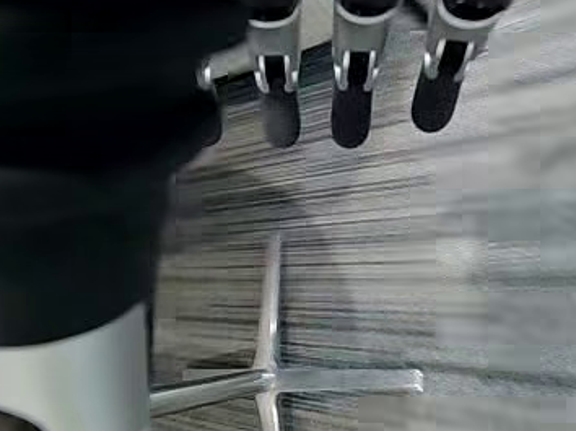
How far off is pixel (462, 301) from pixel (446, 324)?
1) 3.7 cm
2) 6.9 cm
1
Pixel (461, 143) is how far from the camera?
1) 32.4 cm
2) 48.1 cm
3) 71.6 cm
4) 106.5 cm
3
what depth is pixel (462, 301) at
1) 68.4 cm
2) 174.4 cm
3) 109.2 cm
1
Would pixel (534, 417) be farther from the viewpoint than pixel (108, 418)?
1) Yes
2) No
1
What distance is pixel (446, 324) from the camera at?
1) 246.3 cm
2) 69.0 cm
3) 130.4 cm
2
Range to pixel (562, 10)?
1) 513.0 cm
2) 261.2 cm
3) 67.7 cm
4) 133.0 cm
3
